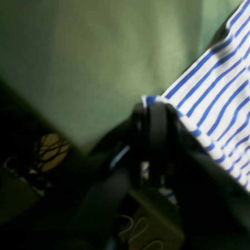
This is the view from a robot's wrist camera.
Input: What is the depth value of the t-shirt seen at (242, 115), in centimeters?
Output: about 26.7 cm
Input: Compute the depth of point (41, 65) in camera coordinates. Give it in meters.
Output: about 0.197 m
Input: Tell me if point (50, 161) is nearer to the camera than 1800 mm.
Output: yes
